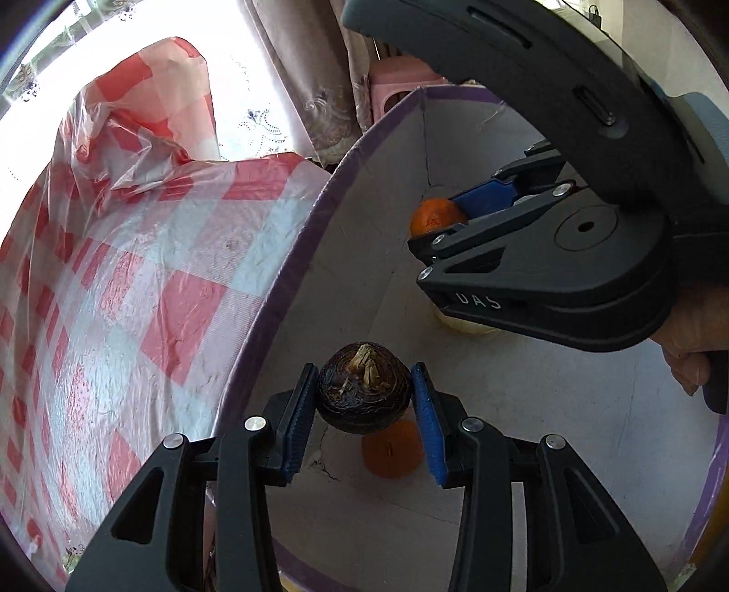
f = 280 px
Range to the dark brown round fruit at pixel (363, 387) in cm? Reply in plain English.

10.4 centimeters or so.

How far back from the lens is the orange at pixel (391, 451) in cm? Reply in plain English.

15.2 centimeters or so.

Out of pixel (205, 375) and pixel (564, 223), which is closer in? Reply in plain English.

Pixel (564, 223) is nearer the lens.

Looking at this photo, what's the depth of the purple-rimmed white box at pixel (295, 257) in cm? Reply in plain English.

About 12.5 centimeters from the camera.

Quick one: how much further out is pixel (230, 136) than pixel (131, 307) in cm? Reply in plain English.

Pixel (230, 136) is 61.4 centimeters farther back.

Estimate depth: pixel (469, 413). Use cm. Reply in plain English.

Maybe 17.8 centimeters.

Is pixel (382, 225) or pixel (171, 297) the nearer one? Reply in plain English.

That would be pixel (171, 297).

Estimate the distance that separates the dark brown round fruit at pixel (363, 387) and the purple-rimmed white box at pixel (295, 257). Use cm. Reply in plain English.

I get 6.5 centimeters.

